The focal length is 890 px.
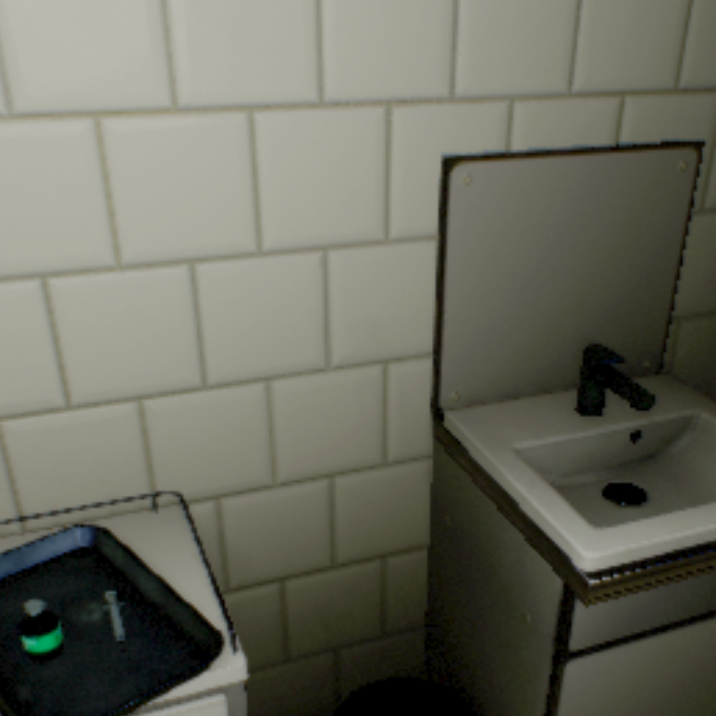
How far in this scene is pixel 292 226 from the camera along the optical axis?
1696 millimetres

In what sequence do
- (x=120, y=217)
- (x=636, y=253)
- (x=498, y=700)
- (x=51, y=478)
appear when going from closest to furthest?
(x=120, y=217), (x=51, y=478), (x=498, y=700), (x=636, y=253)

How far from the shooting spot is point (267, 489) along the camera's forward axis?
1.89 metres

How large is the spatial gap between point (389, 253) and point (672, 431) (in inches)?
28.9

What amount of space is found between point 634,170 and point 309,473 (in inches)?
36.6

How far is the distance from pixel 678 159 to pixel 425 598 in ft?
3.81

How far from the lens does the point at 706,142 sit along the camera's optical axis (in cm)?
194

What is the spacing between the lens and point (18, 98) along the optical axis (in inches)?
58.1

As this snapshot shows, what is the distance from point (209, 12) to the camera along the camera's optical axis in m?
1.52

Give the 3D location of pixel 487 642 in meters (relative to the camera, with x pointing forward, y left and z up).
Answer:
(1.84, -0.28, -0.62)

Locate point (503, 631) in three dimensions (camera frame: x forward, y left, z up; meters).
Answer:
(1.75, -0.30, -0.57)

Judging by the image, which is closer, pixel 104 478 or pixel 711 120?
pixel 104 478

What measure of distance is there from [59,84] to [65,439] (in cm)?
61

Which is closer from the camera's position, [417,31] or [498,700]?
[417,31]

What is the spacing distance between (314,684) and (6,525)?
2.83ft

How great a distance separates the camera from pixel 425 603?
2.17 metres

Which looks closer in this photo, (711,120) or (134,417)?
(134,417)

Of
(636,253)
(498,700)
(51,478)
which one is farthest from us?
(636,253)

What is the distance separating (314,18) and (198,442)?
795 mm

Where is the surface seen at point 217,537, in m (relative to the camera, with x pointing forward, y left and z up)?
(1.89, 0.30, -0.39)

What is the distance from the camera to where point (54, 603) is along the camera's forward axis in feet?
4.95

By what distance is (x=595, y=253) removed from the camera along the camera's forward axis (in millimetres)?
1935

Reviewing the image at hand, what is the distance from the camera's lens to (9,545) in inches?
66.0
